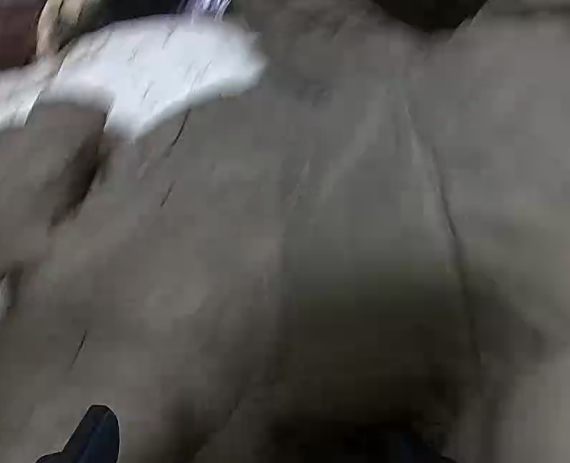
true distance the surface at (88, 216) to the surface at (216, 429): 0.195m.
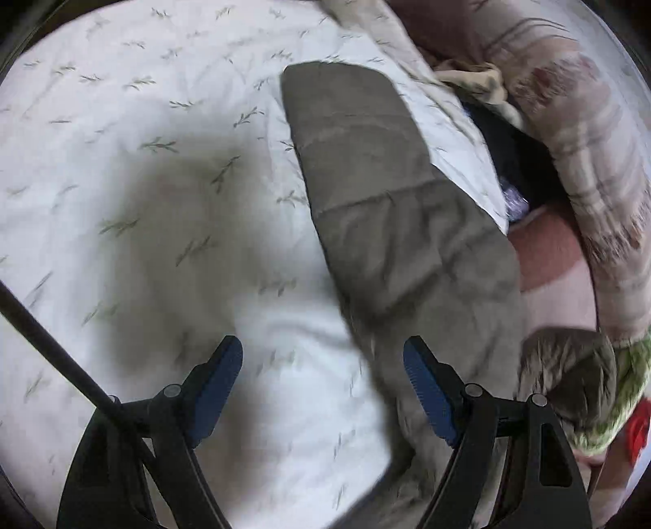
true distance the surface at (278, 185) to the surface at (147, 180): 0.091m.
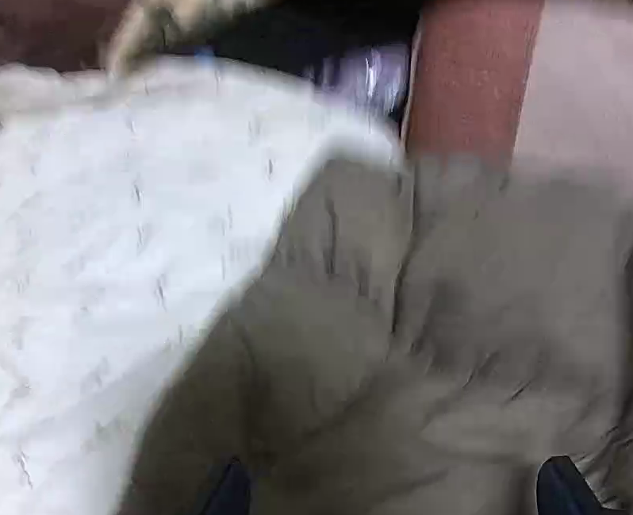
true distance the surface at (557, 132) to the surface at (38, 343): 0.404m.
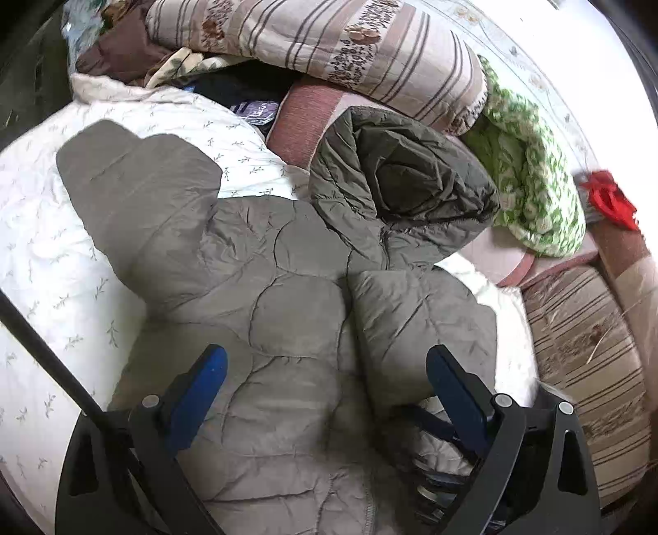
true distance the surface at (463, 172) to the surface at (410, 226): 0.141m.
